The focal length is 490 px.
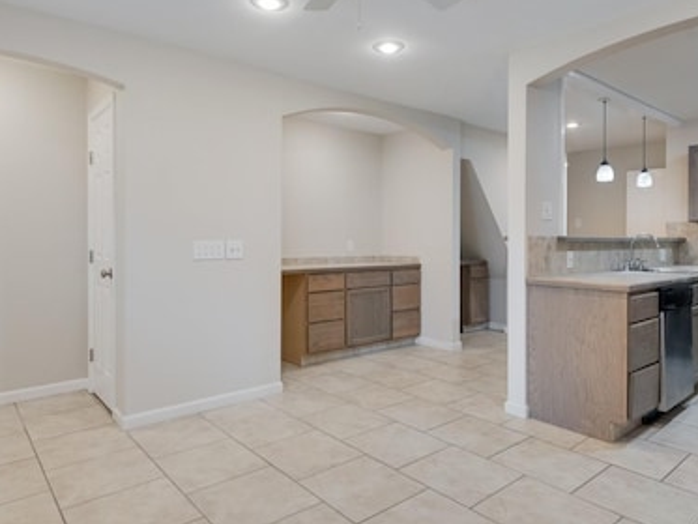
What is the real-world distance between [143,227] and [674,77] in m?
4.18

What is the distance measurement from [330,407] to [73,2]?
9.68ft

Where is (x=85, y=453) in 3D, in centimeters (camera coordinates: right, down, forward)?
(-149, 108, 288)

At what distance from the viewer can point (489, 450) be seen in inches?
113

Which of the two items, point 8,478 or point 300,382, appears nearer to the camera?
point 8,478

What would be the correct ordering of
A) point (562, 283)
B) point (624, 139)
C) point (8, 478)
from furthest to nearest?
1. point (624, 139)
2. point (562, 283)
3. point (8, 478)

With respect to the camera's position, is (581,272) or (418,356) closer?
(581,272)

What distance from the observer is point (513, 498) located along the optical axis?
233cm

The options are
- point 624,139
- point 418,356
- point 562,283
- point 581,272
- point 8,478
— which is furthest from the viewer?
point 624,139

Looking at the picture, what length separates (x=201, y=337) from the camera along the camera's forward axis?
3496 millimetres

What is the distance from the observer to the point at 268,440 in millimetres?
3026

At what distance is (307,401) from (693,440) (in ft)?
8.14

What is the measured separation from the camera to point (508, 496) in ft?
7.71

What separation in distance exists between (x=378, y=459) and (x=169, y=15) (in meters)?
2.77

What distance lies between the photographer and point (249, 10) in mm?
2721

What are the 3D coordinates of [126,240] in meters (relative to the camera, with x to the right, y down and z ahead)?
(-1.40, -0.14, 3.15)

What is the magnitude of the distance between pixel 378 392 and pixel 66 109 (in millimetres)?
3281

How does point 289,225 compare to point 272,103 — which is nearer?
point 272,103

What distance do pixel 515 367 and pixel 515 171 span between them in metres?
1.34

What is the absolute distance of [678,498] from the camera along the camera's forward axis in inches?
91.3

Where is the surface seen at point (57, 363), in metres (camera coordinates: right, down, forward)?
(-2.25, 0.78, 3.90)

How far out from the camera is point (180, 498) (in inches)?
93.9

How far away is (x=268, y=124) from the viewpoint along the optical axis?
147 inches
